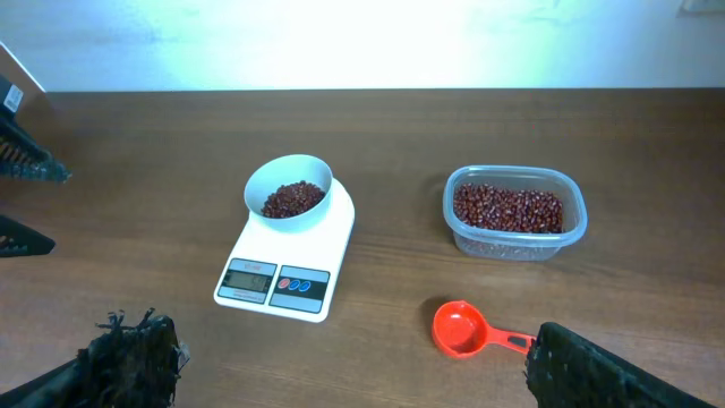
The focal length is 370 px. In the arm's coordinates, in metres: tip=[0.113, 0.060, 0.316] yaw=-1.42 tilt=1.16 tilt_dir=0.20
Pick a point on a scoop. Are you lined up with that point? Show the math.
Scoop: pixel (465, 333)
Going straight down, the gripper lands: below the image
Offset right in the image ≈ 0.082 m
Offset up in the image ≈ 0.128 m
Image right, in the arm's axes = (cos(yaw), sin(yaw)) = (cos(-1.42), sin(-1.42)) = (0.150, -0.989)
Image up, in the arm's axes = (-sin(yaw), cos(yaw)) = (0.989, 0.150)
Move = offset right · image right + offset up · image up = 0.082 · (0.150, -0.989) + 0.128 · (0.989, 0.150) = (0.139, -0.062) m
Goal = tip + move = (0.113, 0.060) + (0.139, -0.062) = (0.252, -0.002) m
Distance to move = √(0.139² + (-0.062)²) = 0.152 m
Lined up (within 0.02 m)? 0.152 ≥ 0.02, so no
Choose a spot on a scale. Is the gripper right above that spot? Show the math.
Scale: pixel (278, 279)
Going straight down, the gripper lands: below the image
Offset right in the image ≈ -0.142 m
Offset up in the image ≈ 0.206 m
Image right, in the arm's axes = (cos(yaw), sin(yaw)) = (cos(-1.42), sin(-1.42)) = (0.150, -0.989)
Image up, in the arm's axes = (-sin(yaw), cos(yaw)) = (0.989, 0.150)
Move = offset right · image right + offset up · image up = -0.142 · (0.150, -0.989) + 0.206 · (0.989, 0.150) = (0.182, 0.171) m
Goal = tip + move = (0.113, 0.060) + (0.182, 0.171) = (0.295, 0.231) m
Distance to move = √(0.182² + 0.171²) = 0.250 m
Lined up (within 0.02 m)? 0.250 ≥ 0.02, so no
